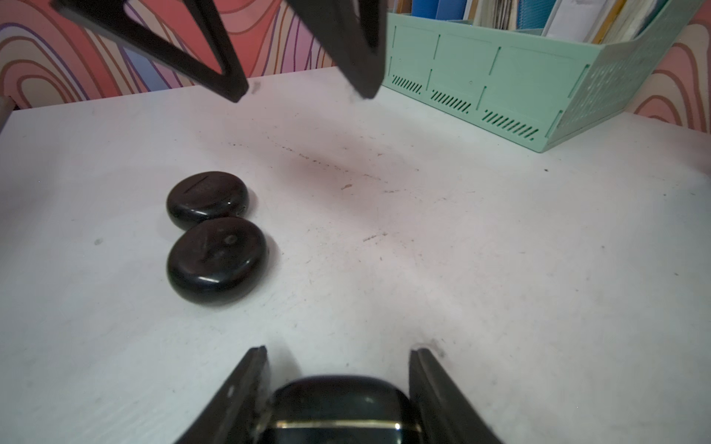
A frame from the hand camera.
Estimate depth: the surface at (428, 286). Estimated at 137 mm.
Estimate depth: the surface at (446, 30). Estimated at 303 mm.
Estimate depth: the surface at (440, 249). Estimated at 157 mm.
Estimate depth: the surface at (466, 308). Estimated at 129 mm.
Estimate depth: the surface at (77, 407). Estimated at 90 mm.
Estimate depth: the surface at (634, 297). Estimated at 141 mm.
